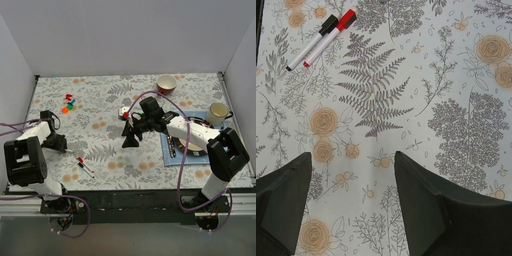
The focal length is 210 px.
1. Is the arm lined up on the black cap at (328, 24), give or take 26 mm?
(1) No (2) Yes
(1)
2. distance camera the red cap at (347, 19)
(1) 295 mm (2) 600 mm
(1)
3. How far is the black cap at (328, 24) beyond where the jaws currently end, along the gripper axis?
(1) 366 mm (2) 229 mm
(2)
